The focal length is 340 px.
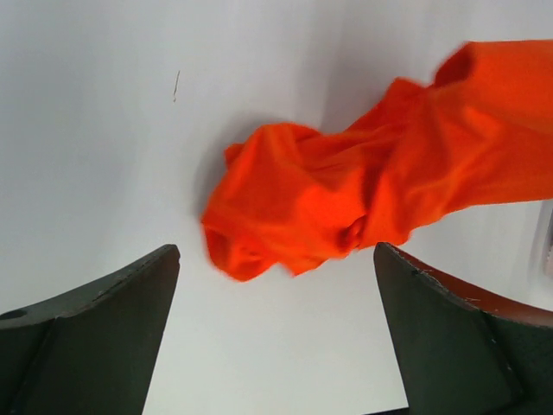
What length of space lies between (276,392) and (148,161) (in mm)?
265

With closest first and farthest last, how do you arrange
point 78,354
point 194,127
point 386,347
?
point 78,354, point 194,127, point 386,347

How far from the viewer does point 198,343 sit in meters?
0.303

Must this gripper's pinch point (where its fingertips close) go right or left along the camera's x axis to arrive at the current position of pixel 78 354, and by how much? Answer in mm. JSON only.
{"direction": "left", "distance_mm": 43}

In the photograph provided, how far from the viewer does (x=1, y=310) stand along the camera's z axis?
0.756 ft

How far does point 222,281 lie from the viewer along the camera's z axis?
0.307 m

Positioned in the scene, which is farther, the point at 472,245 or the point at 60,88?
the point at 472,245

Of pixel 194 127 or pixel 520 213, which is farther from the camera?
pixel 520 213

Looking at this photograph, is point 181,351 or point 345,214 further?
point 181,351

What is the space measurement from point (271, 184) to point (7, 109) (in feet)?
0.601

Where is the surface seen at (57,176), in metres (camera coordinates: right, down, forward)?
(-0.157, -0.024, 0.237)

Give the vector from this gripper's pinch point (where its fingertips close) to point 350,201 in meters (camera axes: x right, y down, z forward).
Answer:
(0.057, -0.025, 0.112)

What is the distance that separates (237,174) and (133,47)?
0.397ft

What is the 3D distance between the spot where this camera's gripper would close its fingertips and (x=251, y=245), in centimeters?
11.9

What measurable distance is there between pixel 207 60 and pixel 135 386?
24.8 centimetres

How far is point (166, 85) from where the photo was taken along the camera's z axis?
0.264 metres

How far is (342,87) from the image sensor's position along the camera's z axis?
0.344 meters

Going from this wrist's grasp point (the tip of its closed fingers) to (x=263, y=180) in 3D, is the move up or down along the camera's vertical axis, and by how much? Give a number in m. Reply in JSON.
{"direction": "up", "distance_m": 0.041}

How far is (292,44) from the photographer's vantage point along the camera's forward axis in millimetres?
311

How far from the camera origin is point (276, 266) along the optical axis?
1.090 feet

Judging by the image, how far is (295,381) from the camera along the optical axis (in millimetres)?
362

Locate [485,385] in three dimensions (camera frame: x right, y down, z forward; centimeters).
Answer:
(4.4, 3.7, 7.1)

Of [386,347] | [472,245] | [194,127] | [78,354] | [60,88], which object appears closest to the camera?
[78,354]

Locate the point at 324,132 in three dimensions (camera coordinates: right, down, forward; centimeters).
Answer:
(4.5, -7.8, 34.0)

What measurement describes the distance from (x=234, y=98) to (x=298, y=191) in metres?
0.106

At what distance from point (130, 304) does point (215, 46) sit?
0.243m

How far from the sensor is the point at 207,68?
0.910 ft
